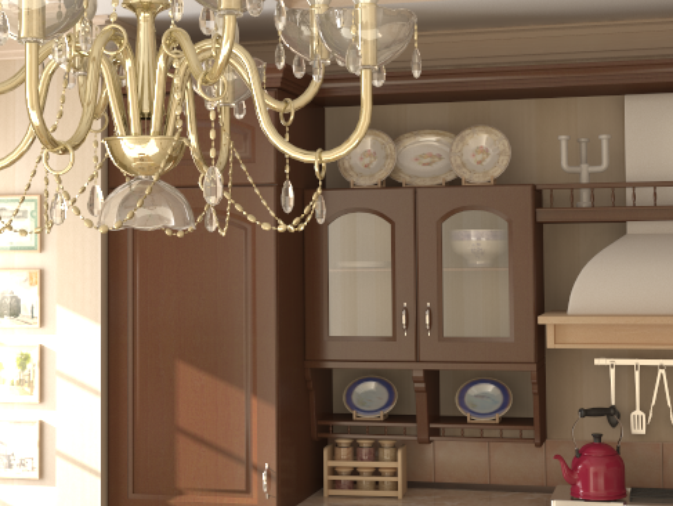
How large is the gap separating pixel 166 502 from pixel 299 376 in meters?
0.61

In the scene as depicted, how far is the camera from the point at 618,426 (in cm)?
433

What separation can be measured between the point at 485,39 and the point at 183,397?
1.67 m

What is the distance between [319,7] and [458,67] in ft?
10.6

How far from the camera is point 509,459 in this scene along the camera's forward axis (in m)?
4.42

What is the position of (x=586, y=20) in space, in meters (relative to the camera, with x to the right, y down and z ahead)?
(0.88, -0.82, 4.26)

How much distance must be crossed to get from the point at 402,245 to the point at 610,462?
99 centimetres

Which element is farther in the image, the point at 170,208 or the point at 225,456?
the point at 225,456

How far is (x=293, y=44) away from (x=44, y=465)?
3174mm

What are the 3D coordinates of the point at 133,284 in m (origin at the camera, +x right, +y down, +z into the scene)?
(-0.69, 0.10, 4.17)

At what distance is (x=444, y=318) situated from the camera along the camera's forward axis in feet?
13.8

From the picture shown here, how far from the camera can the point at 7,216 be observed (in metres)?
4.25

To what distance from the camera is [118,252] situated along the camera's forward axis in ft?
13.7

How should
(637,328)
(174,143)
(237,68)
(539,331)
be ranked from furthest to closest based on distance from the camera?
(539,331)
(637,328)
(237,68)
(174,143)

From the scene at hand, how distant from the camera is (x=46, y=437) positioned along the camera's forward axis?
4209 millimetres

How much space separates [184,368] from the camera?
4123mm

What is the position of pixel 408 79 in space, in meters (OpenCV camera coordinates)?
(0.25, -0.60, 4.20)

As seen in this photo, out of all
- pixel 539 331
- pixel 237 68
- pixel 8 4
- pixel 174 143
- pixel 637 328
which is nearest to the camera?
pixel 8 4

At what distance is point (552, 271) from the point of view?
439cm

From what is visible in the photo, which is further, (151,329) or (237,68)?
(151,329)

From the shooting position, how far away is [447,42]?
176 inches

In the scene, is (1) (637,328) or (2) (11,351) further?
(2) (11,351)

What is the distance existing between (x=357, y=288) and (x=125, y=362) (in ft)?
2.72
